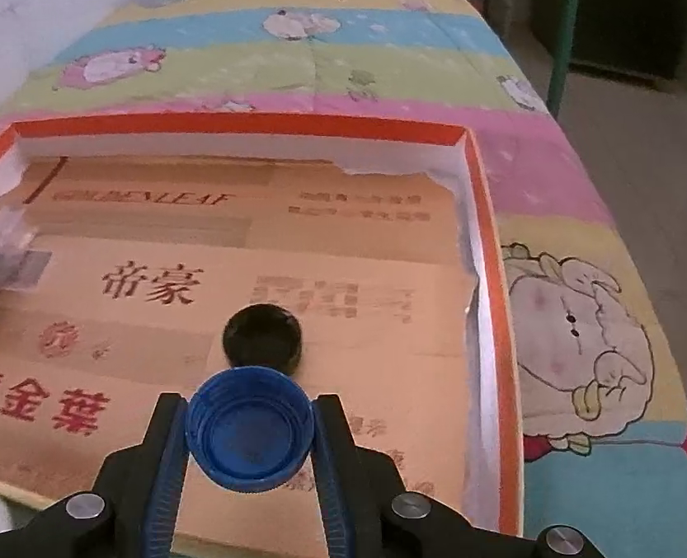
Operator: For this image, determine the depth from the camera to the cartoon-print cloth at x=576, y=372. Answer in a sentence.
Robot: Seen from the camera, the cartoon-print cloth at x=576, y=372 lies at a depth of 20.1 cm.
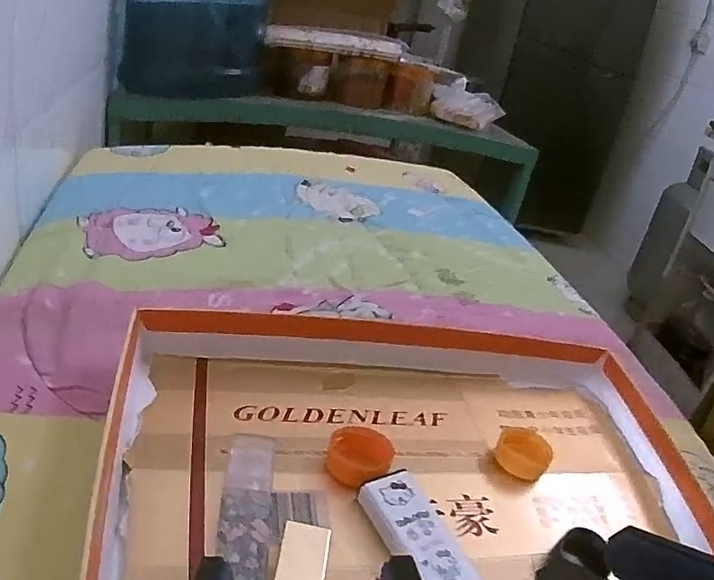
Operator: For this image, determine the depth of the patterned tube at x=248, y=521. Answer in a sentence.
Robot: Seen from the camera, the patterned tube at x=248, y=521 lies at a depth of 18.9 cm.
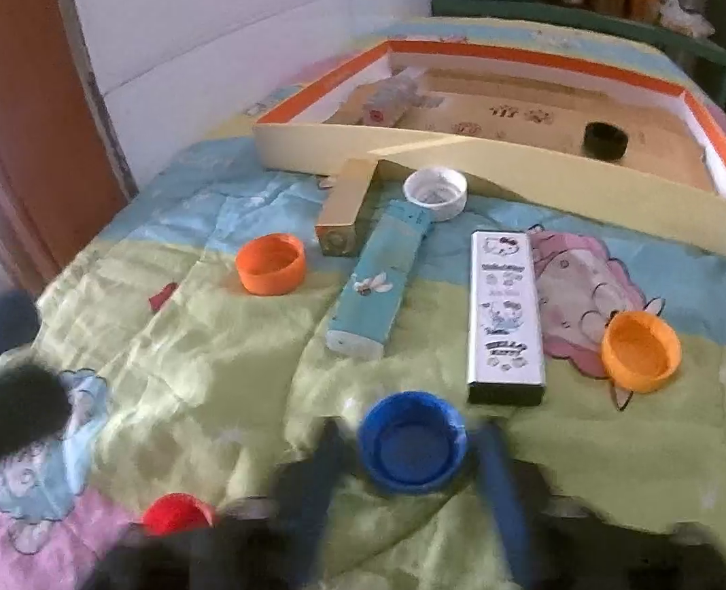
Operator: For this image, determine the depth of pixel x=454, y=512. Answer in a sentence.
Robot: Seen from the camera, pixel x=454, y=512 lies at a depth of 10.6 cm.
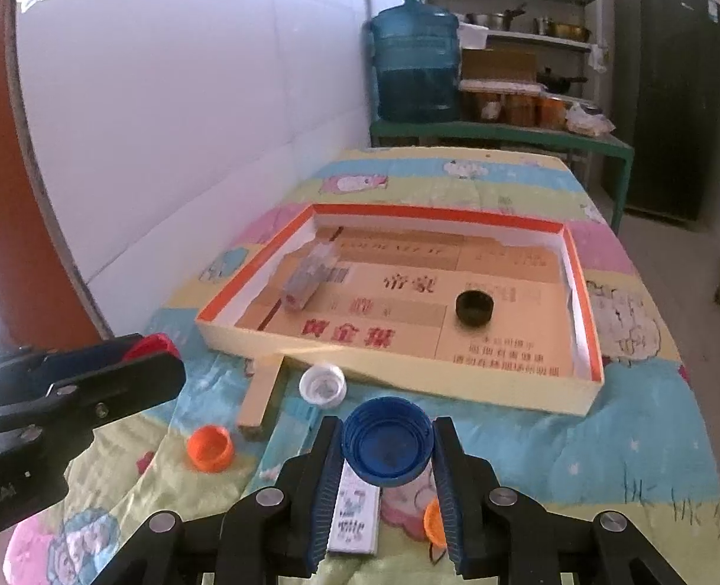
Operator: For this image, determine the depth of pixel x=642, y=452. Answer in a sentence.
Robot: Seen from the camera, pixel x=642, y=452 lies at a depth of 16.2 cm.
